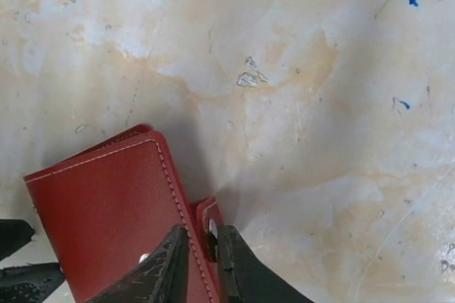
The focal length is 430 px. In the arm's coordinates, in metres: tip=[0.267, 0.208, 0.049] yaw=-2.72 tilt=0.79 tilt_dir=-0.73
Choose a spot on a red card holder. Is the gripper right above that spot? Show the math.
Red card holder: at (109, 197)
Going straight down, the gripper lands at: (237, 209)
Error right in the picture ~ -0.049 m
Error up in the picture ~ 0.004 m
Picture right, in the arm's axes = (cos(yaw), sin(yaw)) = (cos(-2.72), sin(-2.72)) = (-0.912, -0.409)
Picture up, in the arm's axes = (-sin(yaw), cos(yaw)) = (0.409, -0.912)
Move = error right * picture right + error up * picture up = -0.049 * (-0.912, -0.409) + 0.004 * (0.409, -0.912) = (0.046, 0.016) m
Goal = tip + move = (0.267, 0.208) + (0.046, 0.016) = (0.313, 0.224) m
Distance to move = sqrt(0.046**2 + 0.016**2) = 0.049 m
Lined up (within 0.02 m)? 0.049 >= 0.02, so no
